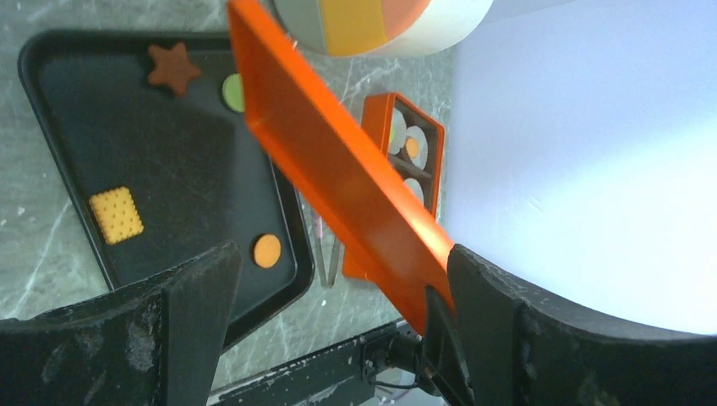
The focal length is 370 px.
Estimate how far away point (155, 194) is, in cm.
37.2
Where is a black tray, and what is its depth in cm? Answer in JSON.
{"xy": [143, 139], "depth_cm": 36.0}
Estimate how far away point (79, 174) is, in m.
0.319
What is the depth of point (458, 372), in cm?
31.1
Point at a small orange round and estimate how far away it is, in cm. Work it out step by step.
Location: (267, 245)
Opposite edges: (267, 233), (267, 267)
Size in pixels = 267 - 233 = 34 px
True size ≈ 4.5 cm
Distance = focal length × true size / size in pixels = 370 × 4.5 / 34 = 49.0 cm
